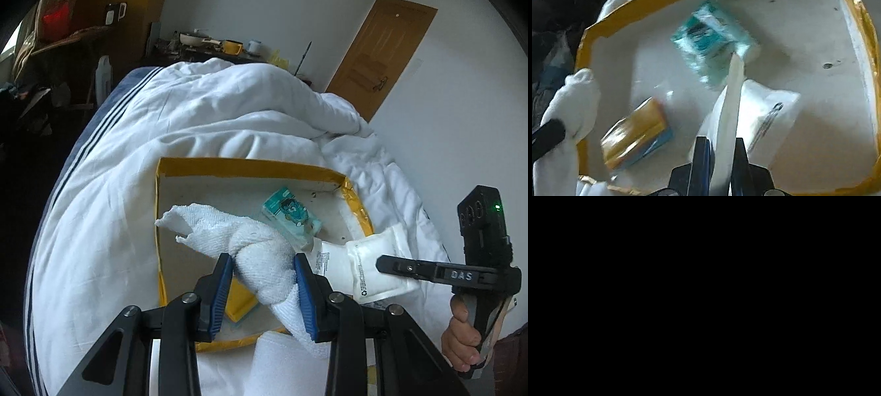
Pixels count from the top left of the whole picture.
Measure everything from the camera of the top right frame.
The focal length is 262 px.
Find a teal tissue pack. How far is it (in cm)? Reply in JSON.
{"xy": [709, 42], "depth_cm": 21.8}
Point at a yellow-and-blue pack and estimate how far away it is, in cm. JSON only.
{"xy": [637, 134], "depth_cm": 22.3}
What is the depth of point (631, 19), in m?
0.287
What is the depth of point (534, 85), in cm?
112.0
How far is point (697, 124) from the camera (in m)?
0.221
